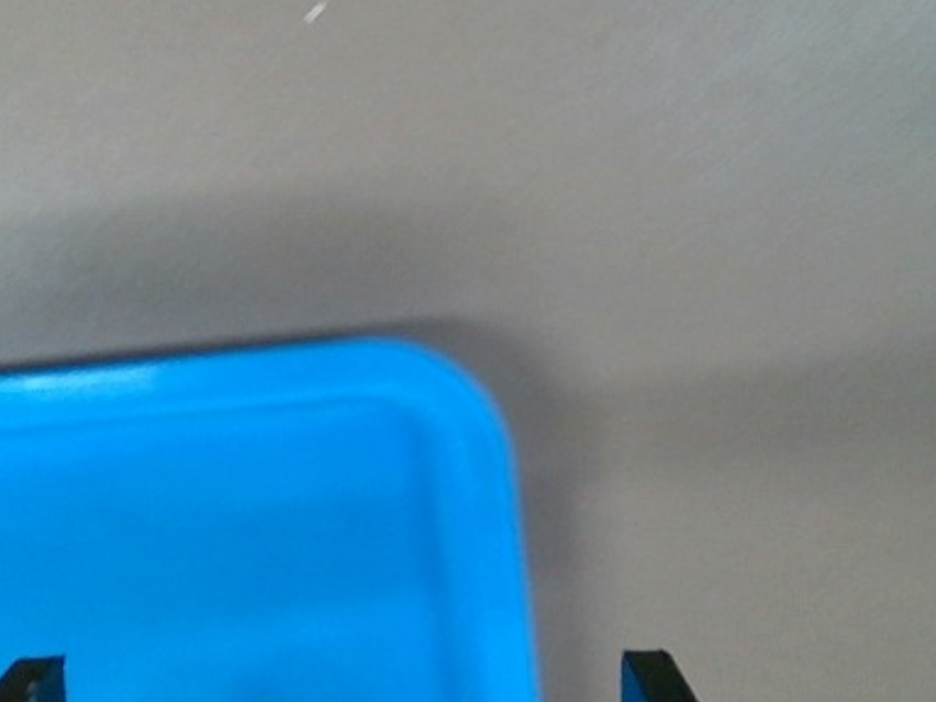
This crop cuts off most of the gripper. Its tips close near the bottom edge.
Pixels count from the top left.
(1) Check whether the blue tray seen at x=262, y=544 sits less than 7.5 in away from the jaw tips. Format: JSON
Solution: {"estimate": true}
